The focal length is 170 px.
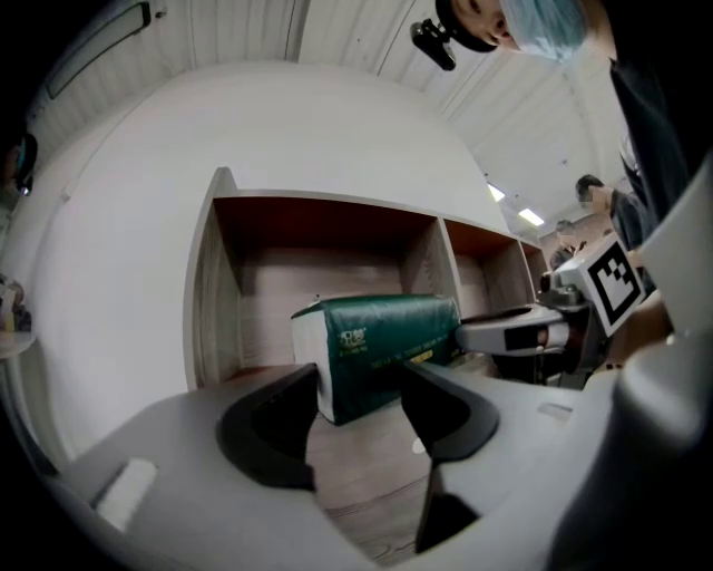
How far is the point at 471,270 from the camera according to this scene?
16.57 inches

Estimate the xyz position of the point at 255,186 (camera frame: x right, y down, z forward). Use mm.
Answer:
(-220, -206, 297)

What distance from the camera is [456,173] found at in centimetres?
57.2

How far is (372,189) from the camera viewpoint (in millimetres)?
389

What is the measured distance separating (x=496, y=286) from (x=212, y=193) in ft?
2.052

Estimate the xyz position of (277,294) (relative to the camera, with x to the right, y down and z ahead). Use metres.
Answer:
(-0.135, 0.020, 0.265)

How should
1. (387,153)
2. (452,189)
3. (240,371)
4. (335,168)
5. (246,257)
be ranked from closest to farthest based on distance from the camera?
1. (240,371)
2. (246,257)
3. (335,168)
4. (387,153)
5. (452,189)

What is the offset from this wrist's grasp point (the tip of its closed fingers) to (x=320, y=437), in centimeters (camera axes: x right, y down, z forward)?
(-7.2, 20.4, 10.7)

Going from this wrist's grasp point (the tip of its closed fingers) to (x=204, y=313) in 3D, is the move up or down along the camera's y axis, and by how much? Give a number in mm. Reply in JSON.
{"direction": "up", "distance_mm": 22}

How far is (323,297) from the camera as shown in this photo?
0.287m

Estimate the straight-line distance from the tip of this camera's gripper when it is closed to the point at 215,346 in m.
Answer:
0.172

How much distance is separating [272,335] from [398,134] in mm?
777

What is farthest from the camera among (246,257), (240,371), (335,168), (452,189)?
(452,189)

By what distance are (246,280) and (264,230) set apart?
0.310 feet

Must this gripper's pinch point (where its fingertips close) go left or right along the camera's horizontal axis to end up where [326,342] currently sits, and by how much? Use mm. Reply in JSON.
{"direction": "left", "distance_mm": 24}

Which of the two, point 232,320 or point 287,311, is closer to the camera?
point 232,320

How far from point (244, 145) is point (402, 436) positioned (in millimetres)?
762

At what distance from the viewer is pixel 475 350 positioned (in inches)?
5.43

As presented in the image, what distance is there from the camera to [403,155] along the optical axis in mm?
481

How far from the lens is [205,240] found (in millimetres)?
137

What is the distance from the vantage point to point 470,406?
0.041 metres

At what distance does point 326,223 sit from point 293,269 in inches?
4.16

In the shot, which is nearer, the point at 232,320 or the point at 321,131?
the point at 232,320

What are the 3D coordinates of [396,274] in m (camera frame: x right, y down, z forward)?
(0.077, -0.017, 0.343)

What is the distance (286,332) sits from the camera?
0.834ft

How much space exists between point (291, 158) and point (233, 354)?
433 millimetres

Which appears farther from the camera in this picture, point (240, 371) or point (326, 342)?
point (240, 371)
